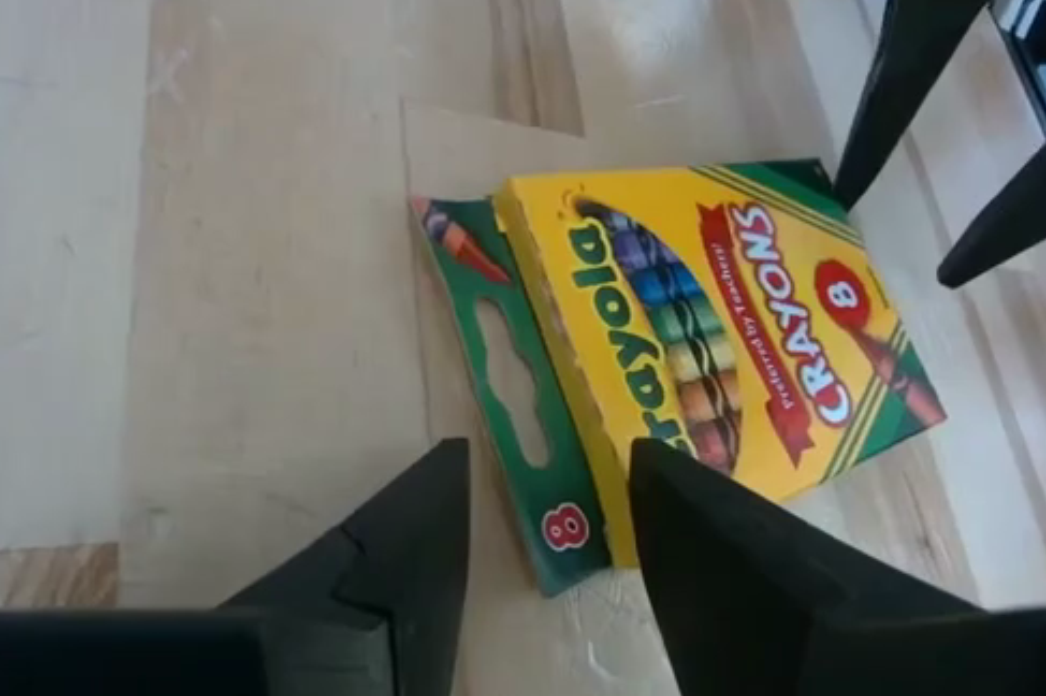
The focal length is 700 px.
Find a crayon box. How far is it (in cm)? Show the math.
Position in the image: (731, 351)
Edges: (673, 171), (781, 497)
Apparent span = sqrt((781 - 673)**2 + (497 - 171)**2) = 343 px
True span ~ 6.9 cm
Depth = focal length * true span / apparent span = 700 * 6.9 / 343 = 14.1 cm
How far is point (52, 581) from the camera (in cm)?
8.1
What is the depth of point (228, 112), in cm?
11.4
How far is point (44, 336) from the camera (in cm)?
9.0
